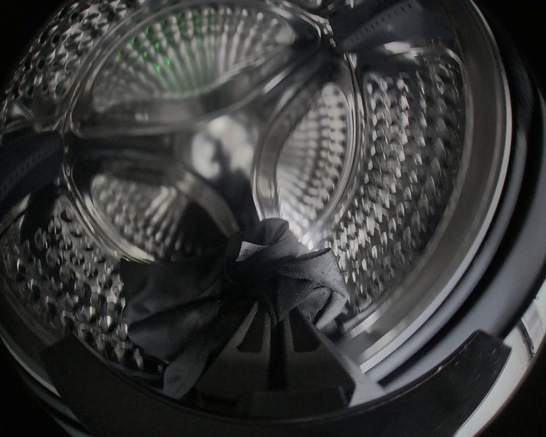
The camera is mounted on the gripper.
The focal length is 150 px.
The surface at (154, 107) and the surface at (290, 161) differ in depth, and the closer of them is the surface at (154, 107).
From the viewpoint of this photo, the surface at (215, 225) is 7.7 in away.
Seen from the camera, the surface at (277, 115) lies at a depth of 6.5 in.
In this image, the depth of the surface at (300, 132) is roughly 7.6 in.
